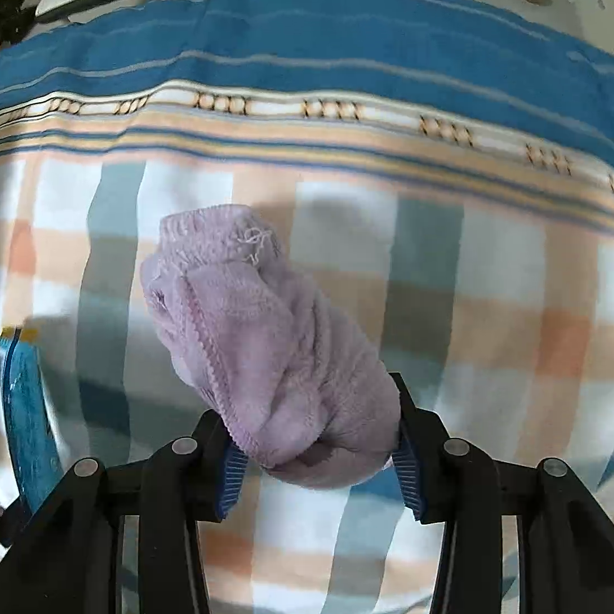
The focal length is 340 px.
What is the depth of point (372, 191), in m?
0.14
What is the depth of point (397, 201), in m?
0.14
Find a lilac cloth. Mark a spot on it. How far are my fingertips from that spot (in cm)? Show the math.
Where the fingertips would meet: pixel (322, 389), depth ≈ 12.9 cm
Lilac cloth: pixel (301, 390), depth ≈ 7.7 cm
Forward = object depth - fingertip depth = 7.7 - 12.9 = -5.2 cm
Right of the fingertips ≈ -0.5 cm
Down from the fingertips ≈ -1.4 cm
Total distance = √(forward² + right² + down²) = √((-5.2)² + (-0.5)² + (-1.4)²) = 5.4 cm
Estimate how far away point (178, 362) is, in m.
0.08
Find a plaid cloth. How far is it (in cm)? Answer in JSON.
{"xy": [564, 305], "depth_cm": 13.4}
